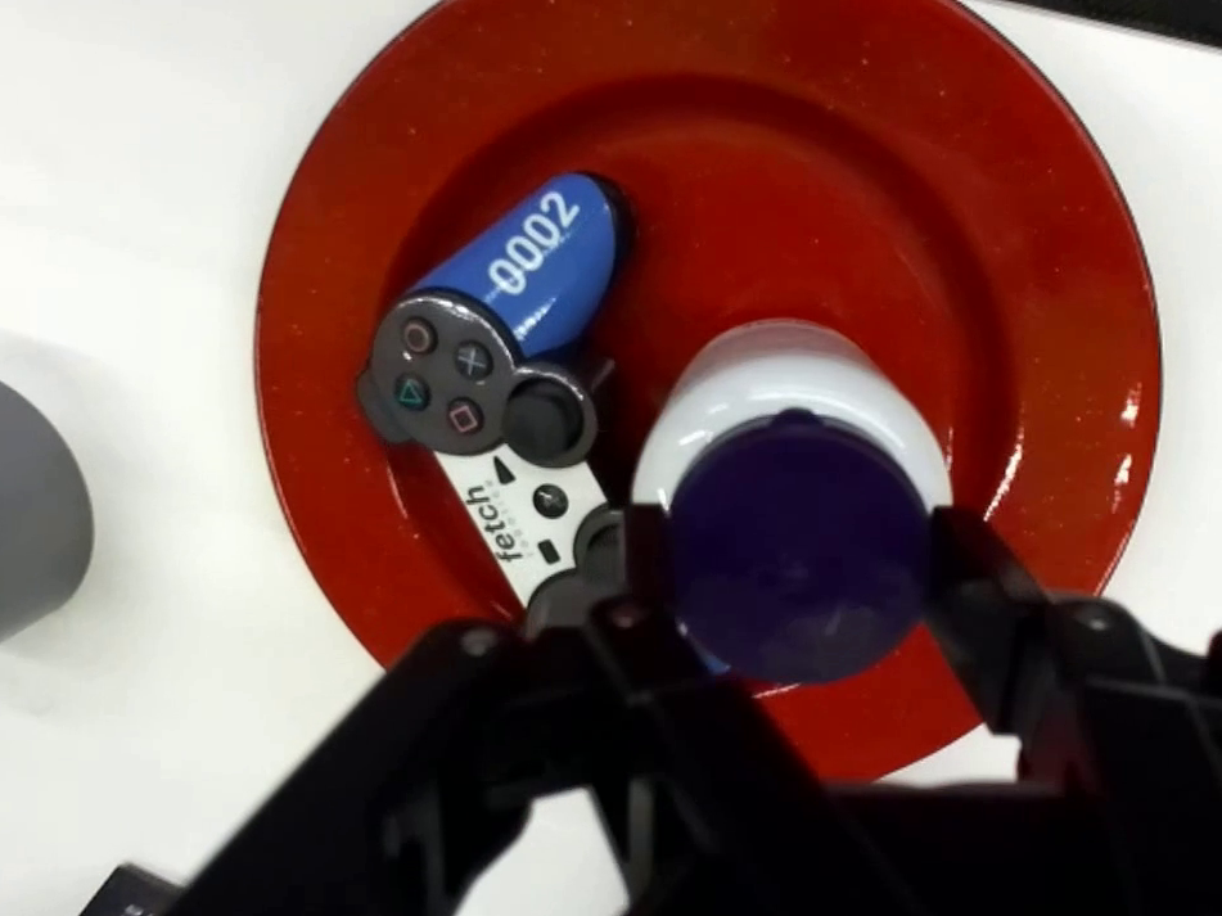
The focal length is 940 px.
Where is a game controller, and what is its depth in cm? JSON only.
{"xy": [476, 393], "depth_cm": 25.6}
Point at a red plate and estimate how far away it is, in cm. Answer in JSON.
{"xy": [853, 162], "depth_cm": 26.2}
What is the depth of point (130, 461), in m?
0.334
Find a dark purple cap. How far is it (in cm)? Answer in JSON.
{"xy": [796, 511], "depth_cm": 15.9}
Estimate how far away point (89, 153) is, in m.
0.302
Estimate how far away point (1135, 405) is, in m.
0.260
